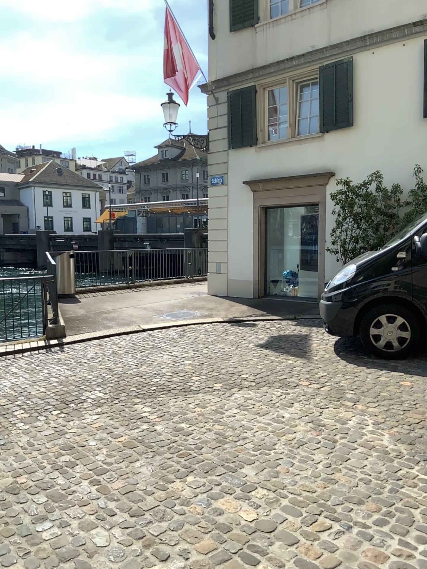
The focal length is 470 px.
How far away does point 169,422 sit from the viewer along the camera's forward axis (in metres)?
3.76

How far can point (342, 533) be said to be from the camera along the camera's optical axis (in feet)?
7.47

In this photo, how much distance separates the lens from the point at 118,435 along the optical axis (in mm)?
3535

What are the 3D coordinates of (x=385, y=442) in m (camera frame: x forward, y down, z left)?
(3.29, 1.11, -1.18)

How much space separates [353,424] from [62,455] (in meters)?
2.14

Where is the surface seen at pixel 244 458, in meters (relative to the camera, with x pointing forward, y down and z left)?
(3.10, 1.15, -0.20)

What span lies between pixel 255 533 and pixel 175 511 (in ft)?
1.51

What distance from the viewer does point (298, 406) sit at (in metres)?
3.99

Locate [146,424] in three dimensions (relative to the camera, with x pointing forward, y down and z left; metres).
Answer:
(3.73, 1.12, 0.53)

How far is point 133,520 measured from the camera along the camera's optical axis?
2.46 m

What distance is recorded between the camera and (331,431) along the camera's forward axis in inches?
137

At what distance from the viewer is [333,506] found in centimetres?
251

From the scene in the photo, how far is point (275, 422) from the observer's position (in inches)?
145

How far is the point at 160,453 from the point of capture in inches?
127
